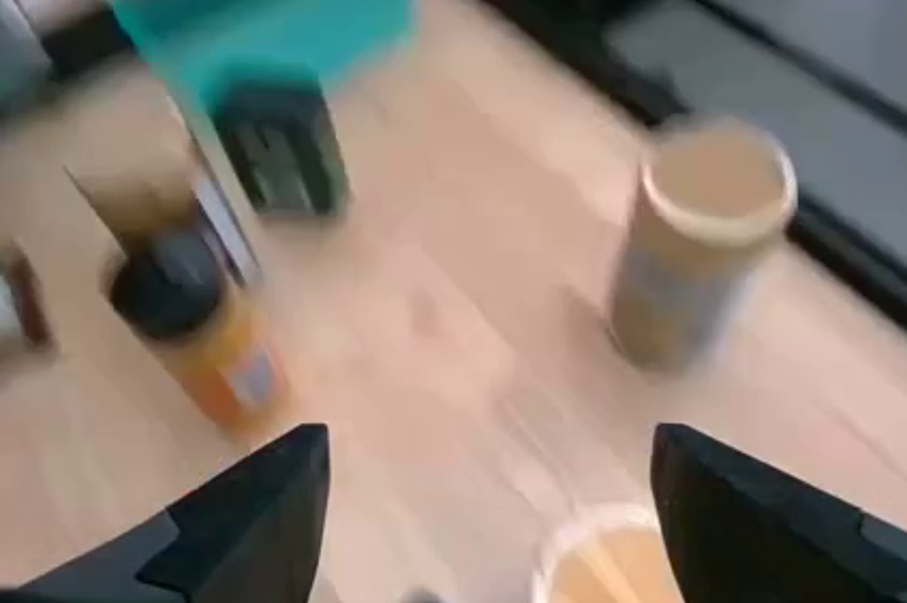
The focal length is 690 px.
Q1. To drag the teal bin @ (204, 9) toward the middle of the image, which side of it do you hold, right or left?
A1. Right.

Q2. To set a sponge in the same half of the image as the teal bin @ (204, 9), should the robot put it in the right or left half?
A2. Left.

